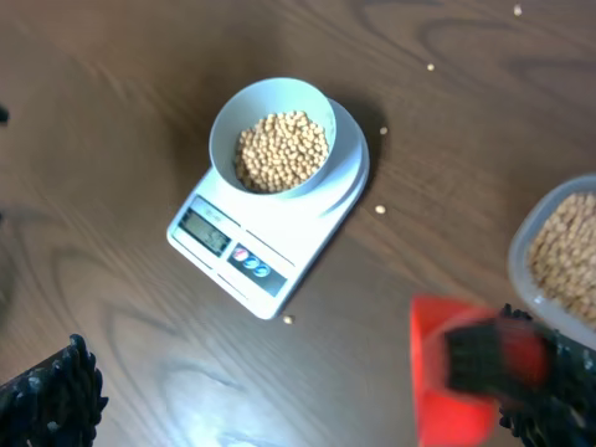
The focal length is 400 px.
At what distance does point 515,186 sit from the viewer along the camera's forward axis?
38.6cm

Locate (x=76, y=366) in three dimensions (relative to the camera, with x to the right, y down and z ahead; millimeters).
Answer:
(-50, 32, 89)

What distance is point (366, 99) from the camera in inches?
17.62

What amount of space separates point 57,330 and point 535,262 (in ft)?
1.598

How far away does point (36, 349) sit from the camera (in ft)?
1.484

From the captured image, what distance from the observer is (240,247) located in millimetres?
410

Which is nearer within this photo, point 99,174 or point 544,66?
point 544,66

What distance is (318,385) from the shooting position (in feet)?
1.228

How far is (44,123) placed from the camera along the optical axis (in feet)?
1.812

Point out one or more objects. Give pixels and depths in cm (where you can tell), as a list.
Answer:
- bowl (260, 96): 39.2 cm
- red scoop (452, 419)
- clear plastic tub (524, 242)

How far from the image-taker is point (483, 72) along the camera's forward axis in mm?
426

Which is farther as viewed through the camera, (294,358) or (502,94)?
(502,94)

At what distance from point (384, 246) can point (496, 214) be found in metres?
0.107

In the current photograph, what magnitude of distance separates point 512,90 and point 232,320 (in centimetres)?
36.8

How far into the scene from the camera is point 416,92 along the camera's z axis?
43.7cm

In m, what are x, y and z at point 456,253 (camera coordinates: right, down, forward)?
(0.147, 0.028, 0.381)

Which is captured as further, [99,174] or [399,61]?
[99,174]

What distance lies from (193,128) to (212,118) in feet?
0.091
